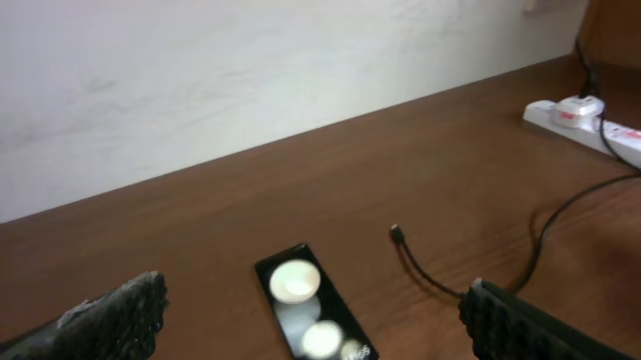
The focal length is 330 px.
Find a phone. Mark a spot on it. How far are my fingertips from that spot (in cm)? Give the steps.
Where the fingertips would meet: pixel (318, 295), depth ≈ 9.5 cm
Phone: pixel (324, 334), depth ≈ 31.1 cm
Ahead = object depth − fingertip depth = 31.1 − 9.5 = 21.6 cm
Right of the fingertips ≈ 0.3 cm
Down from the fingertips ≈ 11.4 cm
Distance = √(ahead² + right² + down²) = √(21.6² + 0.3² + 11.4²) = 24.4 cm
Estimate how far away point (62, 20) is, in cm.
41.7
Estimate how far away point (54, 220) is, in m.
0.50
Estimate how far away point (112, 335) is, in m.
0.07
